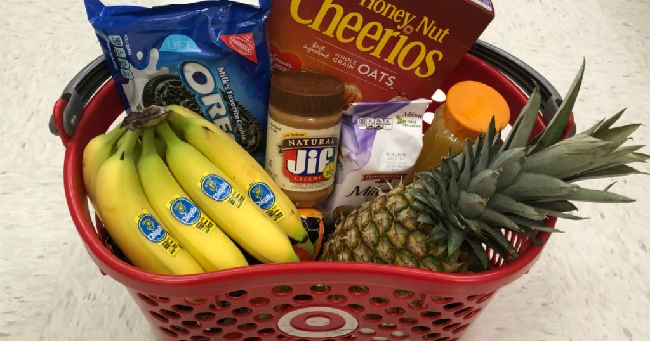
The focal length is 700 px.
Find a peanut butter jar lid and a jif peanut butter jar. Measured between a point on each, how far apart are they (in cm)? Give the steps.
Peanut butter jar lid: pixel (306, 93), depth ≈ 64.0 cm
Jif peanut butter jar: pixel (303, 134), depth ≈ 65.4 cm
Offset in the image plane ≈ 3.7 cm
Depth offset = 65.4 - 64.0 = 1.4 cm
Straight-line distance = √(offset in the image plane² + depth offset²) = √(3.7² + 1.4²) = 4.0 cm
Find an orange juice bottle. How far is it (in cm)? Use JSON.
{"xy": [459, 123], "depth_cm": 65.5}
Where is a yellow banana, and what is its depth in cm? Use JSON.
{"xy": [136, 217], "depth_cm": 58.3}
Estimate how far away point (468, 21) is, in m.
0.664
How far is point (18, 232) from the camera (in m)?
0.776
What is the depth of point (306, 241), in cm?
67.2
